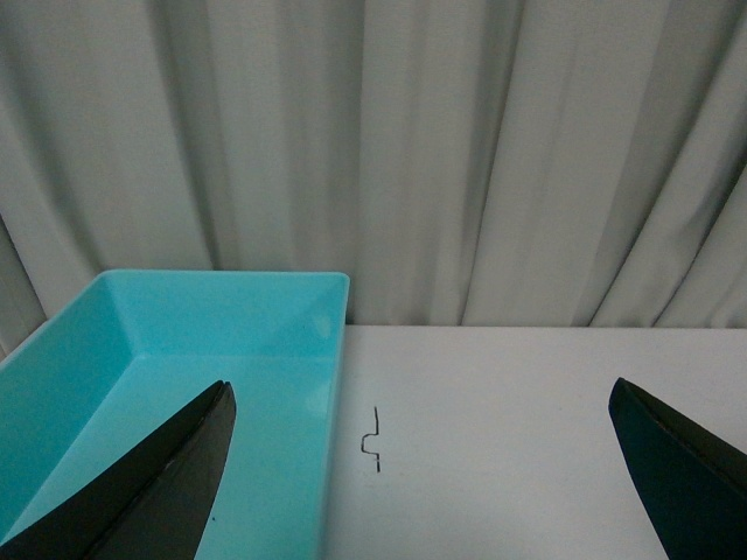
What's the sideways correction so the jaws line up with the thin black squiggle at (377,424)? left: 0.4 centimetres
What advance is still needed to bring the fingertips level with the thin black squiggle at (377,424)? about 22.9 centimetres
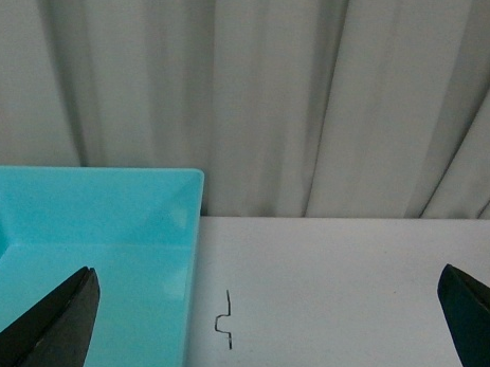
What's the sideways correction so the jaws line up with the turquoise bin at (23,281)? left: 22.0 centimetres
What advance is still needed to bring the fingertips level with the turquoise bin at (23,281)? about 25.4 centimetres
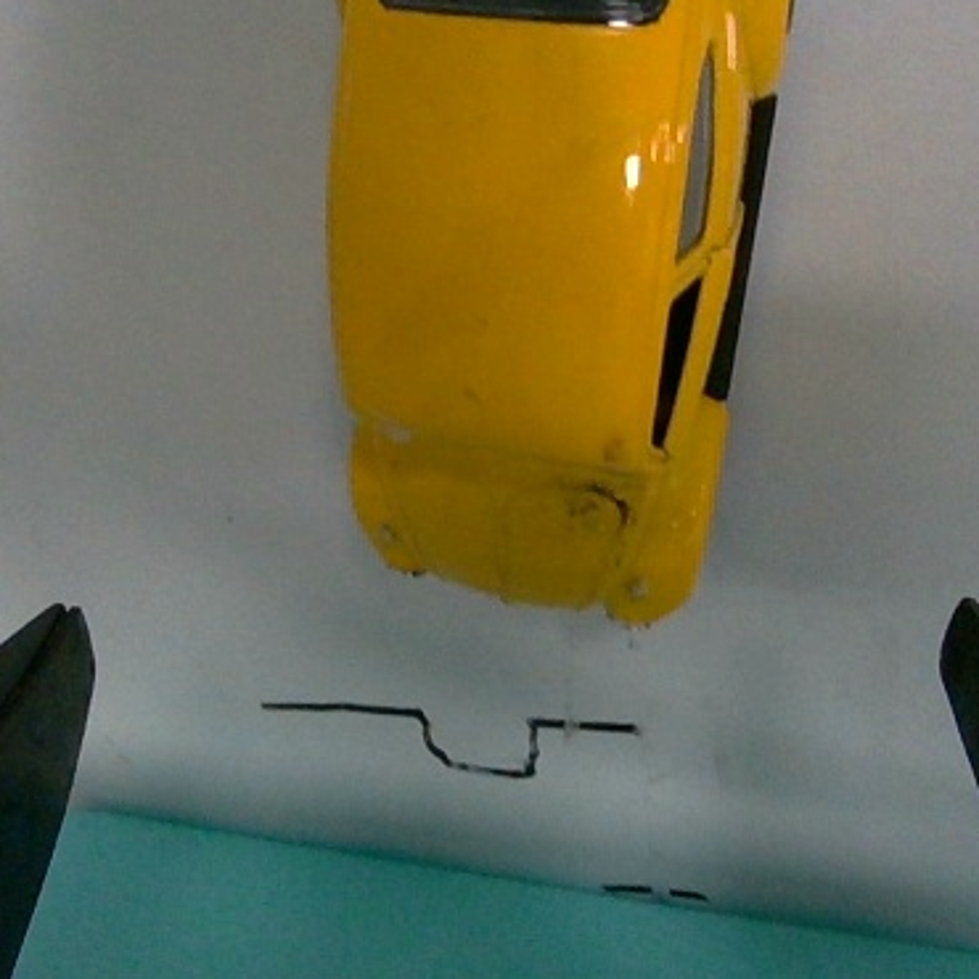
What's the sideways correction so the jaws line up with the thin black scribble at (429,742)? left: 0.4 centimetres
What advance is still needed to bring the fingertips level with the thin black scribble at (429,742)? about 6.0 centimetres
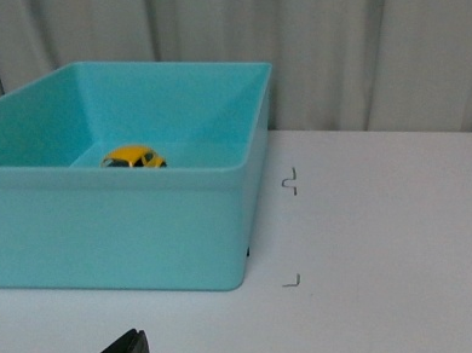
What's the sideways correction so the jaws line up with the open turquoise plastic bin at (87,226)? left: 15.0 centimetres
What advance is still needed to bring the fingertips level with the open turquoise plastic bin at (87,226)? about 21.6 centimetres
